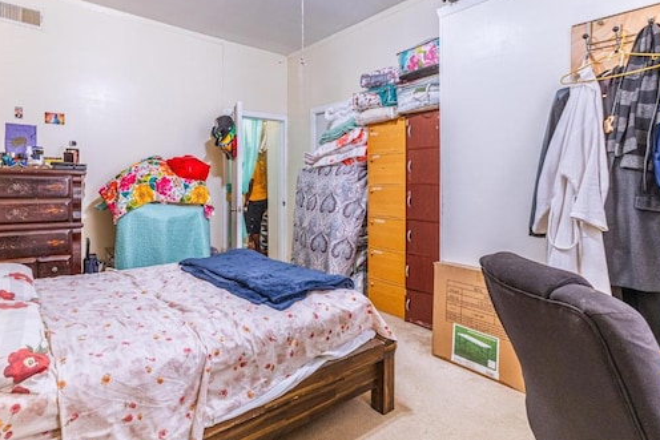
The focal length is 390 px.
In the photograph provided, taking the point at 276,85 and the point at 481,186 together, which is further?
the point at 276,85

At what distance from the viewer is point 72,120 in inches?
128

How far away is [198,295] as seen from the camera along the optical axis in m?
1.92

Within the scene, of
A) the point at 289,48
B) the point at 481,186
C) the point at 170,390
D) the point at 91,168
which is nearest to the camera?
the point at 170,390

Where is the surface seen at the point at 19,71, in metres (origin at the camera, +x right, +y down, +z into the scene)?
(-2.59, -1.24, 2.93)

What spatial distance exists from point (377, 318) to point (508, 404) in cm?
86

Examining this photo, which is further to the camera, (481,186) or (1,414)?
(481,186)

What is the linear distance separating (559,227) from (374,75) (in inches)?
82.5

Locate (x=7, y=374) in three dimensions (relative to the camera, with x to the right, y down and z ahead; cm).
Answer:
(-90, 43, 101)

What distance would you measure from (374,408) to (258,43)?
3.97 meters

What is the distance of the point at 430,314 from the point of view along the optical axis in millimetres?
3278

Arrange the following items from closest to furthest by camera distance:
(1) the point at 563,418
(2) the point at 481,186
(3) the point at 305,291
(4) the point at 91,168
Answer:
(1) the point at 563,418, (3) the point at 305,291, (2) the point at 481,186, (4) the point at 91,168

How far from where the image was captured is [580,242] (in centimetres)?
204

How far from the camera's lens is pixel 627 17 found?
79.0 inches

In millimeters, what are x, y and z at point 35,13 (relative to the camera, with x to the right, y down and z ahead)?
(-2503, -1750, 2973)

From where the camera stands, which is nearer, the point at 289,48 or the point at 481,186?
the point at 481,186

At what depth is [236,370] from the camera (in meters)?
1.48

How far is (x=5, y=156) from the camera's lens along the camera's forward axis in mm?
2709

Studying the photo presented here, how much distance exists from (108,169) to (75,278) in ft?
5.41

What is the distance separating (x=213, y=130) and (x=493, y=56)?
2715mm

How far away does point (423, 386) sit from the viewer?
239 centimetres

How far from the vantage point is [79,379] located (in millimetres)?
1130

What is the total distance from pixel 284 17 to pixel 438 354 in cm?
331
